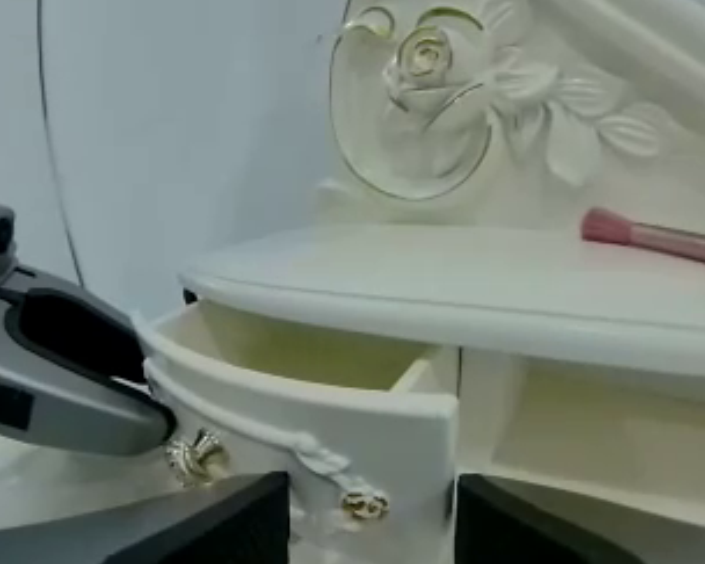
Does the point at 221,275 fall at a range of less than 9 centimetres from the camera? no
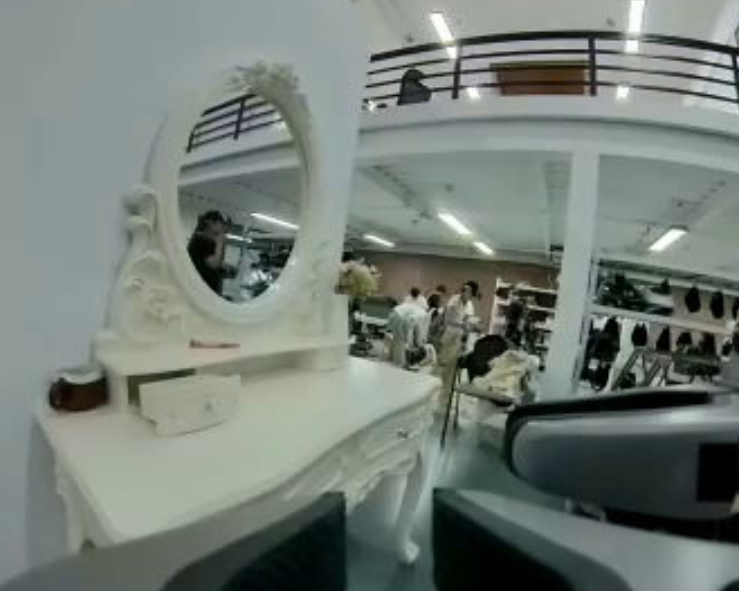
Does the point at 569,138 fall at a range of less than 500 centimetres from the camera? yes
